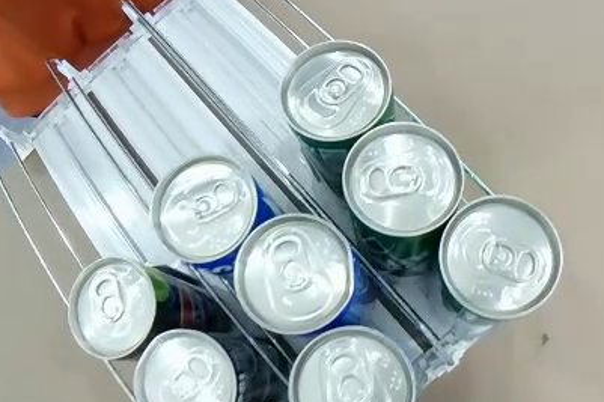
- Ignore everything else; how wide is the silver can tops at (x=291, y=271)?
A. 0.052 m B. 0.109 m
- A. 0.052 m
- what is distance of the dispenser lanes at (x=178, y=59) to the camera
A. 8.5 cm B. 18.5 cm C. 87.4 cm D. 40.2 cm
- D. 40.2 cm
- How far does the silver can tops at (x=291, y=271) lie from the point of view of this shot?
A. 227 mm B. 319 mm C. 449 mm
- A. 227 mm
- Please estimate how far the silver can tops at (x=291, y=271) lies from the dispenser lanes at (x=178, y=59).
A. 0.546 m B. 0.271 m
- B. 0.271 m
